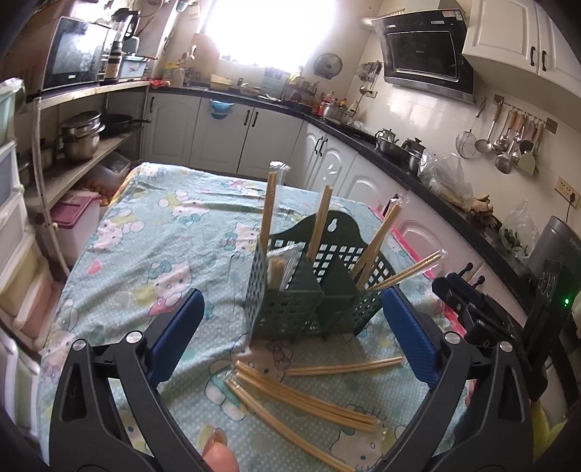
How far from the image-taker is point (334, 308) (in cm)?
25.0

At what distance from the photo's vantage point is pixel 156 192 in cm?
43.8

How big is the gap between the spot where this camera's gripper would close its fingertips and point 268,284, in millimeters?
65

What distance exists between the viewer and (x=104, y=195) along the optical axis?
0.926 m

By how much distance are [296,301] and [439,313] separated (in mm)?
403

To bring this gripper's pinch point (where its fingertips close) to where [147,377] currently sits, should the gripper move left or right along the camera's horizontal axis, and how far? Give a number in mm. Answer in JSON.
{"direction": "left", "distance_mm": 47}

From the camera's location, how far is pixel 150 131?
52.93 inches

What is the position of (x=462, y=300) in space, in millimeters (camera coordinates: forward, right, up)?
(147, 152, -61)

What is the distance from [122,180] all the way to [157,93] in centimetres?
72.1

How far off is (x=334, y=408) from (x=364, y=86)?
2.358m

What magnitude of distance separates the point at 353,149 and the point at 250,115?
89.0 cm

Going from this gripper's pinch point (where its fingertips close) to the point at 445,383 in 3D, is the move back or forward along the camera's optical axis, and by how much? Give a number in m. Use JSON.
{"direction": "back", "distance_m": 0.087}

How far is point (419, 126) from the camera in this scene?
48.33 inches

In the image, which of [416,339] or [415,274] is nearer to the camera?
[416,339]

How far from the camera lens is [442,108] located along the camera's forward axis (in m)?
1.027

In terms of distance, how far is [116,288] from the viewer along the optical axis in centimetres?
23.1

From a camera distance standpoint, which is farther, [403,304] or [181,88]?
[181,88]

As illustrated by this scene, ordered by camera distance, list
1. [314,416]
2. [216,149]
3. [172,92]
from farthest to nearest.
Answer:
[216,149], [172,92], [314,416]

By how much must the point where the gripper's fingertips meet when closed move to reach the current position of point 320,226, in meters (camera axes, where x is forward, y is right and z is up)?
(0.113, 0.034, 0.041)

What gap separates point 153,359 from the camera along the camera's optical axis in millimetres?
59

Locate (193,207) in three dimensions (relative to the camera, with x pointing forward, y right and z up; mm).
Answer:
(443, -205, 51)

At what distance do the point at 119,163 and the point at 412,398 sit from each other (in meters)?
1.591

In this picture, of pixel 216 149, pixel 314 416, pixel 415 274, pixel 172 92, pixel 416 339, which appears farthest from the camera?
pixel 216 149

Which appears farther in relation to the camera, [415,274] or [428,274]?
[428,274]

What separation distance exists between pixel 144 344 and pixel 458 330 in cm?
57.5

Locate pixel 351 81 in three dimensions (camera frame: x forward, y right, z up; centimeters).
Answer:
(194.2, 65.9, 159.9)

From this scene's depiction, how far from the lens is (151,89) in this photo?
113.9 cm
